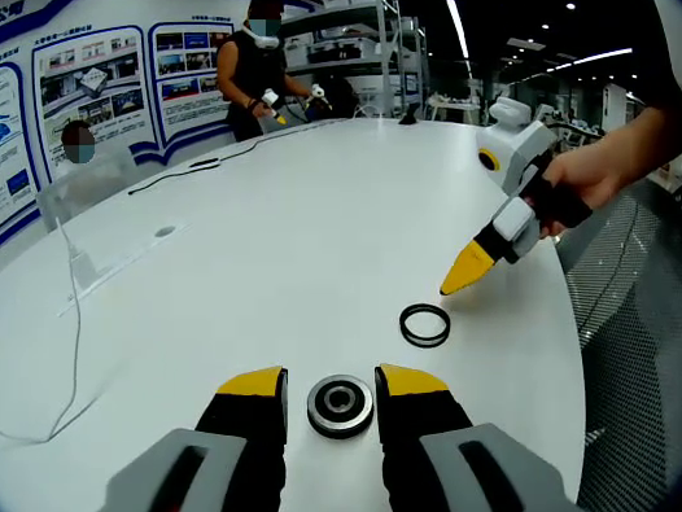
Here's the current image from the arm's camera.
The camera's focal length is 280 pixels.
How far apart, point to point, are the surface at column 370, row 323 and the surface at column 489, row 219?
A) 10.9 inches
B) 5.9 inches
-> A) 10.9 inches
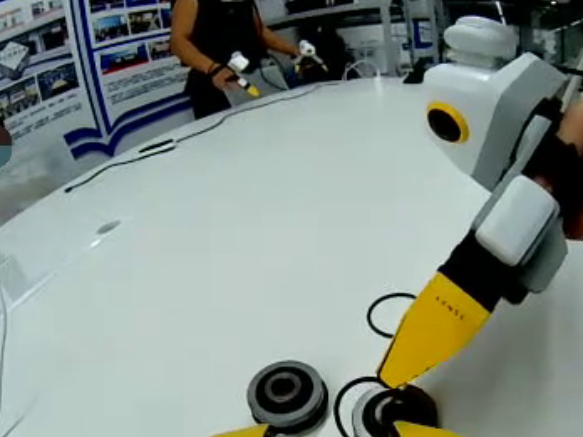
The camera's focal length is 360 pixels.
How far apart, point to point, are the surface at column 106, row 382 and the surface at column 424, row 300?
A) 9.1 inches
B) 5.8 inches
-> A) 9.1 inches
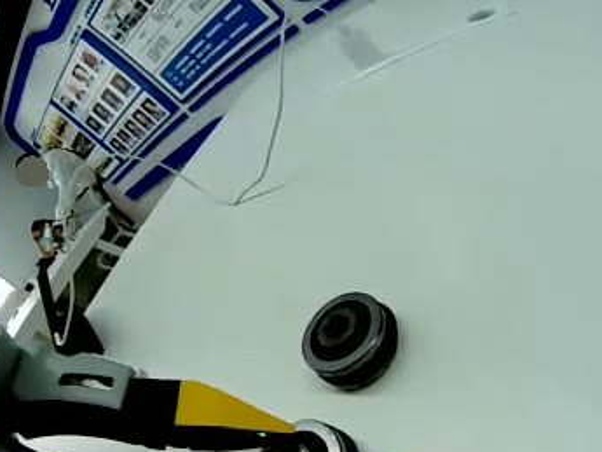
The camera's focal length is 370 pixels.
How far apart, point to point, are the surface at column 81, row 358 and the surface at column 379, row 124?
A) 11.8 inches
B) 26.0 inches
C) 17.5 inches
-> A) 11.8 inches
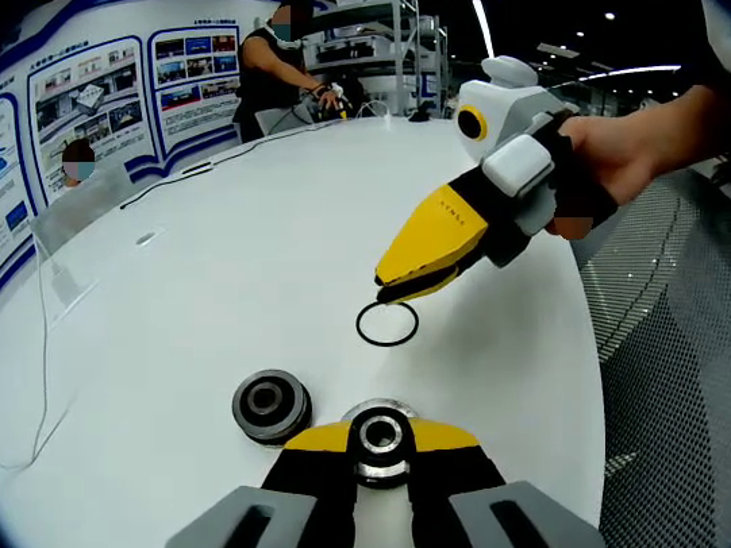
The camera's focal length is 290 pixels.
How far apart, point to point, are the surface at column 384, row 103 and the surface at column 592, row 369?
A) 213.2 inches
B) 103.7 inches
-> B) 103.7 inches
